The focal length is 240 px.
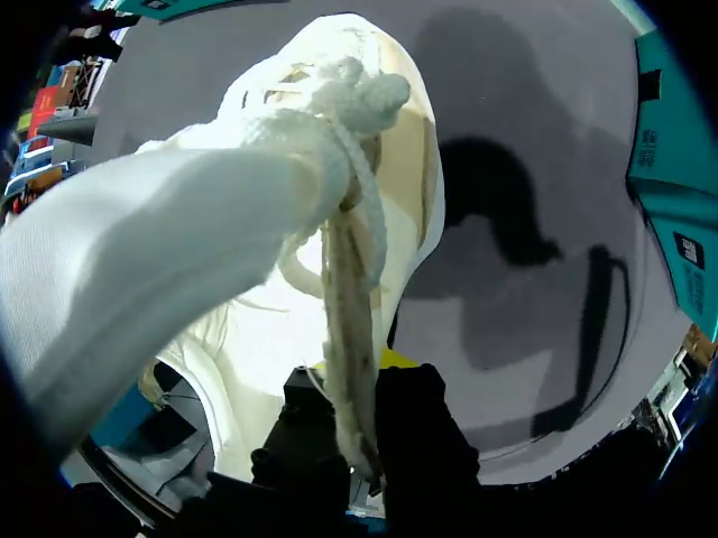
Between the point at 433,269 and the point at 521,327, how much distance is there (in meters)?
0.113

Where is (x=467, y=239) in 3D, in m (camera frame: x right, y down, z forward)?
(0.082, -0.014, 0.176)

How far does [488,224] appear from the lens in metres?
0.169

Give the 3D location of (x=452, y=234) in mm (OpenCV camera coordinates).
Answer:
(70, -18, 178)

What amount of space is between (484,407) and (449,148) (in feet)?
0.969

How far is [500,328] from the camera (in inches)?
7.61

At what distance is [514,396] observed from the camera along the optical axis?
0.215 m

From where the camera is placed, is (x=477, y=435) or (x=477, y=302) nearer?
(x=477, y=302)

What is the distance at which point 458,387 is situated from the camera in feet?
0.738

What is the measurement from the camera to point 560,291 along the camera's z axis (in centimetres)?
16.9

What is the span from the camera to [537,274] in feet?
0.558

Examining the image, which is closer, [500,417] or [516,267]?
[516,267]

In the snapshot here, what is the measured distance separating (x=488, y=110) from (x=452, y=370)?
24.6cm

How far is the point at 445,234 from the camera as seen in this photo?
0.179m

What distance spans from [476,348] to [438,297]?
2.88 inches

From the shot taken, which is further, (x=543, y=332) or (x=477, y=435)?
(x=477, y=435)

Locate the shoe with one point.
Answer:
[226, 224]

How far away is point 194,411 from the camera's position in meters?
0.710
